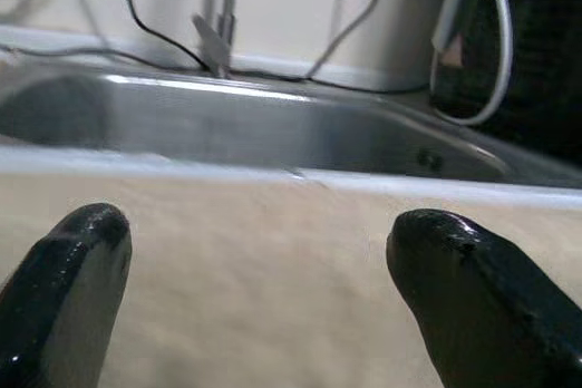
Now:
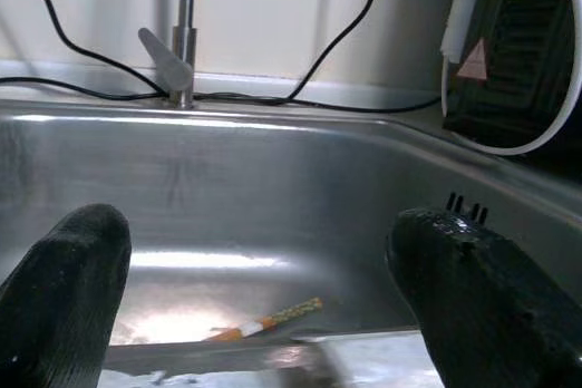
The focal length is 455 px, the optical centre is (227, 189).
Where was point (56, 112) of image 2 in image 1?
[124, 77]
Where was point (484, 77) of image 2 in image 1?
[459, 65]
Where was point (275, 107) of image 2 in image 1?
[296, 83]
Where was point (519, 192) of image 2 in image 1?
[466, 146]
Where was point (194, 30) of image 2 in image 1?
[234, 18]
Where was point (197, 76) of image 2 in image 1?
[234, 55]
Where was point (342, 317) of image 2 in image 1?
hidden
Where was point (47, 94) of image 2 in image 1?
[116, 63]
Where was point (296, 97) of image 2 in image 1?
[312, 76]
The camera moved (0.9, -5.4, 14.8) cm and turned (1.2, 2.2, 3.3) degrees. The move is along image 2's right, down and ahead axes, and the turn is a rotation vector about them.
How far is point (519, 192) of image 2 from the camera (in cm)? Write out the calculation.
Match in image 1: (466, 146)
Lens distortion: small
Corrected for the turn = (466, 146) rotated by (-1.2, -2.2, -3.3) degrees = (441, 143)
Disparity in x = 441 - 519 = -78 px
Pixels from centre = 441 - 227 = 214 px
Depth = (focal length * move right - pixels from centre * move ahead) / disparity = (455 * 0.9 - 214 * 14.8) / (-78) = (409.5 - 3167.2) / (-78) = -2757.7 / (-78) = 35.4 cm
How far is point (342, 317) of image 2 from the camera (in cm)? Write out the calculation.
Match in image 1: hidden, so can't triangulate
Depth by eye: about 49.4 cm
